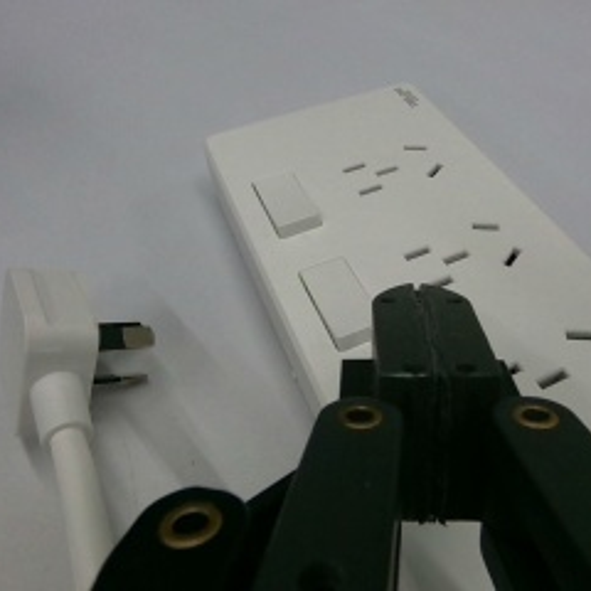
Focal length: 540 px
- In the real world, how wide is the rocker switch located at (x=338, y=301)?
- 1.4 cm
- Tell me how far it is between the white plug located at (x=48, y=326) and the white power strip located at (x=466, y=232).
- 11.1 cm
